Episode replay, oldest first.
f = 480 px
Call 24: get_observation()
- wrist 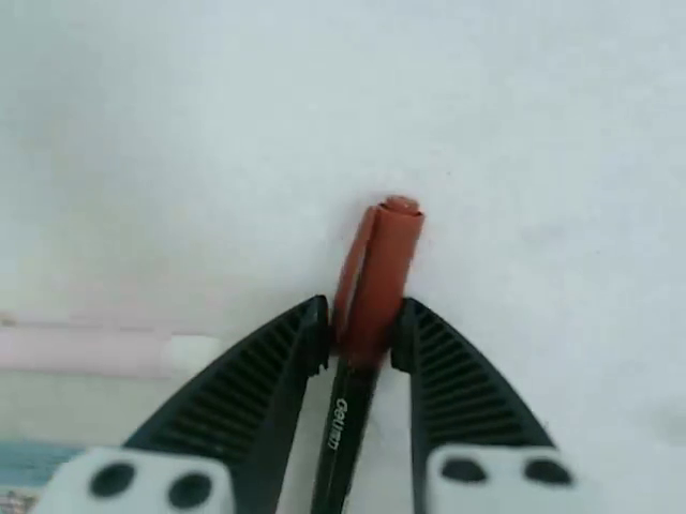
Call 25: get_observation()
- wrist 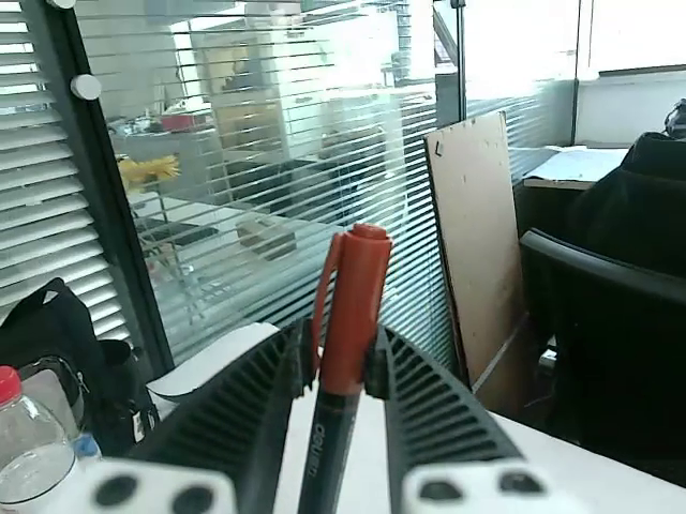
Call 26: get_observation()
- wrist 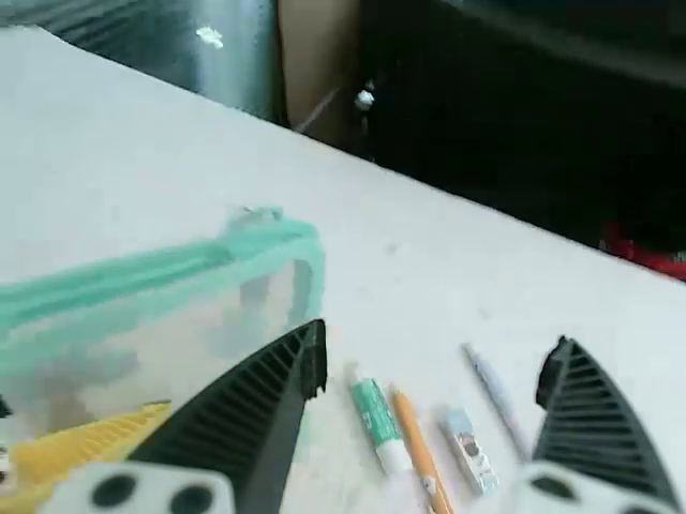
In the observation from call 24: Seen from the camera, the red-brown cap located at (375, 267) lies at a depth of 11.4 centimetres.
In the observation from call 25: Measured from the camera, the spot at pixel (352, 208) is 104.1 centimetres away.
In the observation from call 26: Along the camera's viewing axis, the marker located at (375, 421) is 34.4 centimetres out.
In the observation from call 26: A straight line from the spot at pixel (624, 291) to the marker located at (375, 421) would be 29.0 centimetres long.
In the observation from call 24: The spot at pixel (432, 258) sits 11.8 centimetres from the camera.
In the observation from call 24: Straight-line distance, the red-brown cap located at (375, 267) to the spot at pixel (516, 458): 5.1 centimetres.
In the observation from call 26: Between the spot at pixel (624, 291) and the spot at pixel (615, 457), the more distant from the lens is the spot at pixel (624, 291).
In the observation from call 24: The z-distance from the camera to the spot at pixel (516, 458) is 7.9 centimetres.
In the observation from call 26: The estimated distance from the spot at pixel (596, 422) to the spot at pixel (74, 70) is 68.2 centimetres.
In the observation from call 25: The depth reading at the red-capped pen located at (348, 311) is 12.8 centimetres.
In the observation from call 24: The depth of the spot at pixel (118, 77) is 10.7 centimetres.
